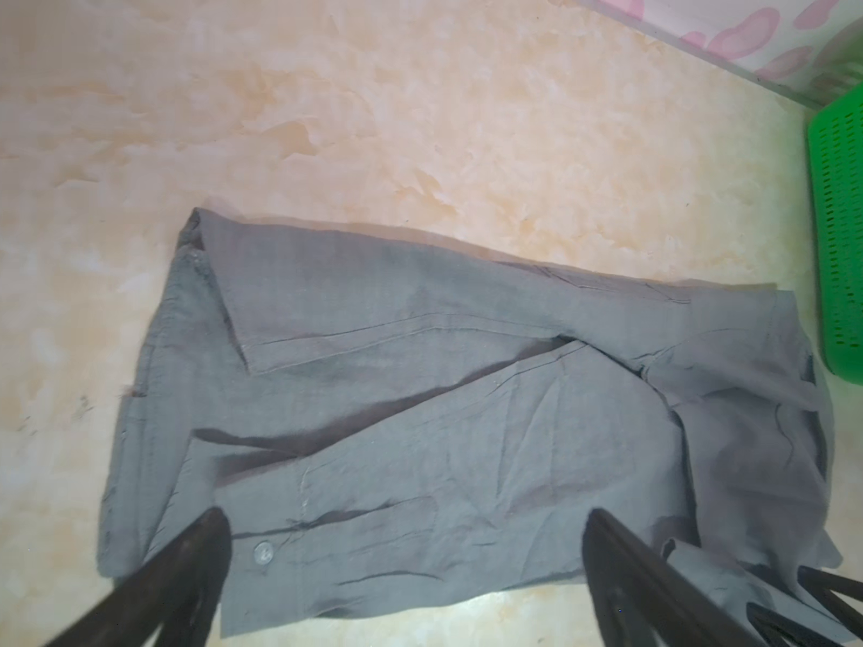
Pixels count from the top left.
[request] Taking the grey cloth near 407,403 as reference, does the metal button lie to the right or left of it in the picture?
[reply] Left
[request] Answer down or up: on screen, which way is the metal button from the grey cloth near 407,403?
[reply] Down
